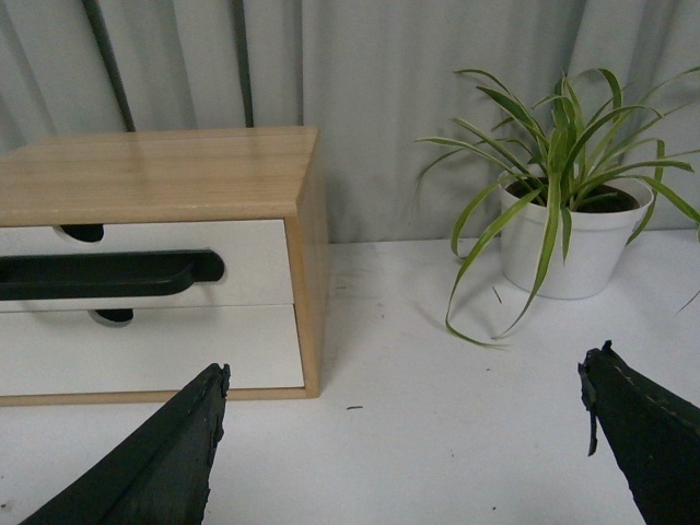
side offset from the jaws to the drawer at (246,279) ... 93 mm to the left.
remaining end effector advance to the drawer at (246,279) ... 223 mm.
